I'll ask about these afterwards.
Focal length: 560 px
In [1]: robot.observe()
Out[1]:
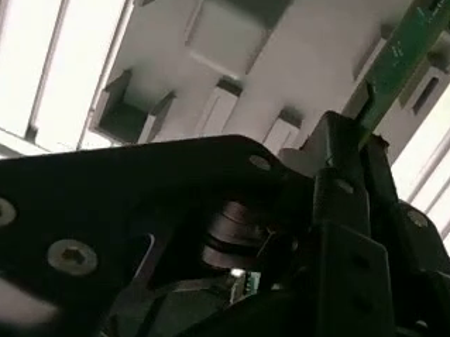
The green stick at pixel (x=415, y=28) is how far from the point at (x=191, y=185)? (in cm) About 9.4 centimeters apart.
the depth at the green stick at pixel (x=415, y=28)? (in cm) The camera is 15.6 centimeters from the green stick at pixel (x=415, y=28).
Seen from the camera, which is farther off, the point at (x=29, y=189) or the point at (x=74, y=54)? It's the point at (x=74, y=54).
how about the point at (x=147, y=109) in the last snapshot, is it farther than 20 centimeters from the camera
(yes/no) yes
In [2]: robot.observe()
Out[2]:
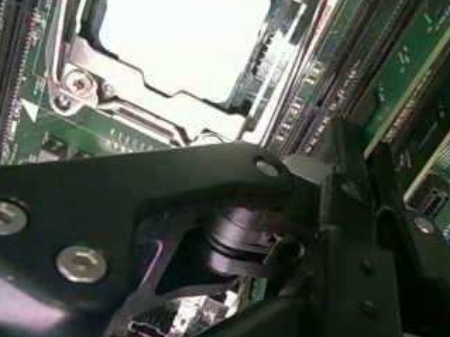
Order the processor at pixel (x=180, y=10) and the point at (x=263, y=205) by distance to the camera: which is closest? The point at (x=263, y=205), I think.
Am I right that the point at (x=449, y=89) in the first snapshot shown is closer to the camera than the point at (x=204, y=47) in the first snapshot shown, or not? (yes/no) no
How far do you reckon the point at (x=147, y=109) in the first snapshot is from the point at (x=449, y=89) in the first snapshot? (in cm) It comes to 21.1 centimeters.
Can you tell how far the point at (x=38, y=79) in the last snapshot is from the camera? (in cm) The camera is 19.5 centimeters from the point at (x=38, y=79) in the last snapshot.
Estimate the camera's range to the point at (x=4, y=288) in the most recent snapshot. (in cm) Looks like 6.9 centimeters.
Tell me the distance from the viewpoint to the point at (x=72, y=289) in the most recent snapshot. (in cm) I'd say 7.0 centimeters.
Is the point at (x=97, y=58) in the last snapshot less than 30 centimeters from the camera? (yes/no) yes
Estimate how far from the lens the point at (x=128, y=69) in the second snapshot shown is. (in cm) The point at (x=128, y=69) in the second snapshot shown sits about 17.8 centimeters away.
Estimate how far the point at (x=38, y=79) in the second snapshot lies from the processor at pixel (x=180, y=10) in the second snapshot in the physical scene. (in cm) 5.9 centimeters or so.
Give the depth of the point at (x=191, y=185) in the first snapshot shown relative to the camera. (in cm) 9.9 centimeters.
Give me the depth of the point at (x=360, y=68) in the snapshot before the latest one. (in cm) The point at (x=360, y=68) in the snapshot before the latest one sits about 35.0 centimeters away.
